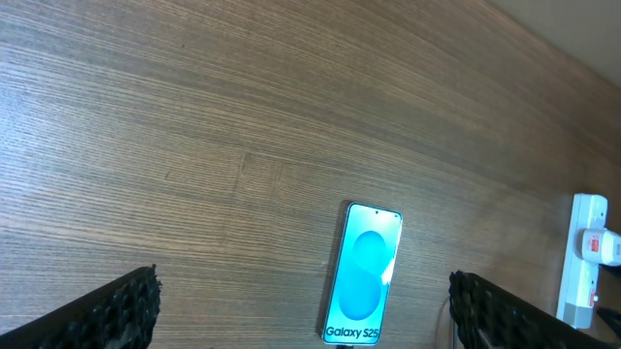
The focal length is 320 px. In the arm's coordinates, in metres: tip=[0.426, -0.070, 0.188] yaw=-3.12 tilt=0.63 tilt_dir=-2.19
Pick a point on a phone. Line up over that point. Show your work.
Phone: pixel (372, 228)
Where the gripper would land: (219, 219)
Offset right in the picture ≈ 0.159 m
Offset up in the picture ≈ -0.014 m
Picture right, in the arm's axes = (cos(yaw), sin(yaw)) = (cos(-3.12), sin(-3.12)) = (-1.000, -0.022)
Picture up, in the arm's axes = (-sin(yaw), cos(yaw)) = (0.022, -1.000)
Move = offset right × picture right + offset up × picture up = 0.159 × (-1.000, -0.022) + (-0.014) × (0.022, -1.000) = (-0.159, 0.011) m
Goal = tip + move = (0.426, -0.070) + (-0.159, 0.011) = (0.267, -0.059) m
Distance to move = √((-0.159)² + 0.011²) = 0.159 m
Lined up before the move (within 0.02 m)? 0.159 ≥ 0.02, so no
